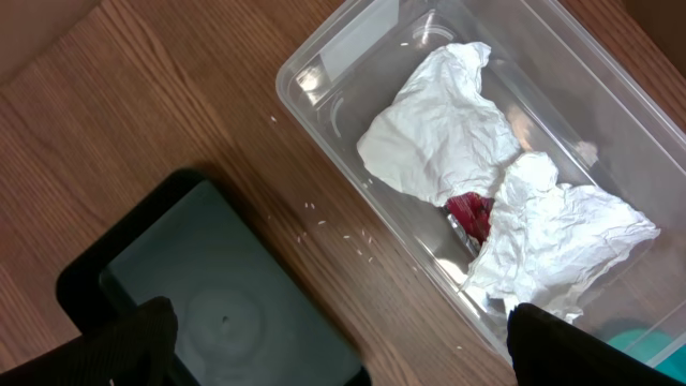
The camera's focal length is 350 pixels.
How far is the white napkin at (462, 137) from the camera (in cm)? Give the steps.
Physical size ≈ 11.5 cm
Edge pixels: (403, 88), (503, 171)
Apparent size = sqrt((503 - 403)^2 + (171 - 88)^2) = 130 px
Distance from the camera = focal length * physical size / apparent size = 350 * 11.5 / 130 = 31.0 cm
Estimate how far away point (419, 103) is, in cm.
30.6
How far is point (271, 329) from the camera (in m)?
0.350
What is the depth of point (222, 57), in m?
0.359
